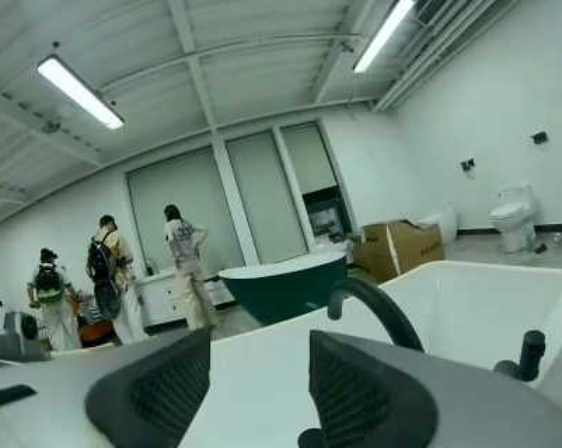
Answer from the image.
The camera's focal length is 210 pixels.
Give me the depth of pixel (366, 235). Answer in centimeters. Approximately 256.7 centimeters.
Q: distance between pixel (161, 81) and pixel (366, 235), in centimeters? Approximately 303.0 centimeters.
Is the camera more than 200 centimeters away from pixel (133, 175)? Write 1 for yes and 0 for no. 1
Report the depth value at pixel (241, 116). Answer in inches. Approximately 117.8 inches.
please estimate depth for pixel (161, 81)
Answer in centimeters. Approximately 188.8 centimeters.
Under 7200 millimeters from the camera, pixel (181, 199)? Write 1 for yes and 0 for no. 1
